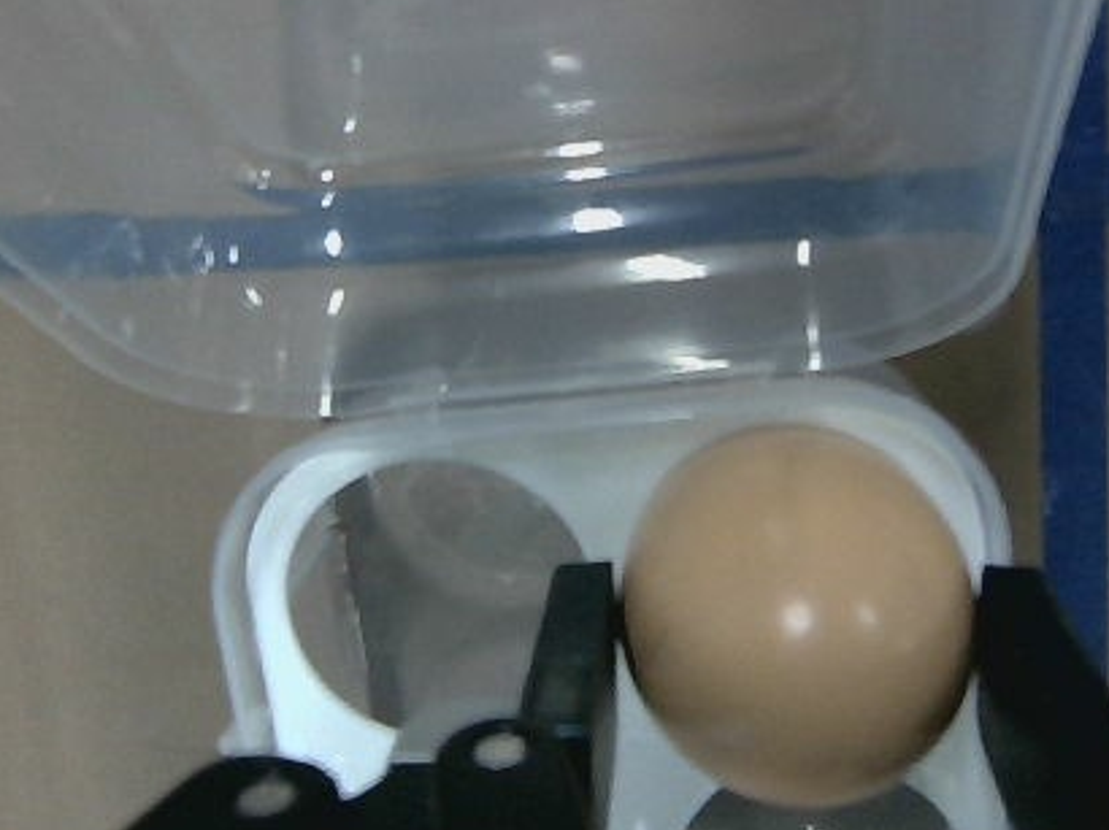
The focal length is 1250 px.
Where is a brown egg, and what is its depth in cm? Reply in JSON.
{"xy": [796, 577], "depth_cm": 13.3}
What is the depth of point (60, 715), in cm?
20.2
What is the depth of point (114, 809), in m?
0.205
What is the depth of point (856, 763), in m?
0.132
